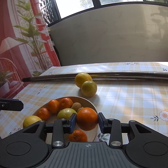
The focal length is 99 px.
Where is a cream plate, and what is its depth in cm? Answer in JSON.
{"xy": [90, 104], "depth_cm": 23.2}
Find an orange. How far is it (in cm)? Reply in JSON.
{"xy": [87, 119], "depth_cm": 12.5}
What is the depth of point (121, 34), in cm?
114.1
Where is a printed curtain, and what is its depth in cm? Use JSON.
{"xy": [13, 46], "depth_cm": 64.6}
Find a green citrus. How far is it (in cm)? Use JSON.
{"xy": [66, 113], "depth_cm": 19.6}
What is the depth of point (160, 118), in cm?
16.9
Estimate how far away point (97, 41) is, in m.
1.35
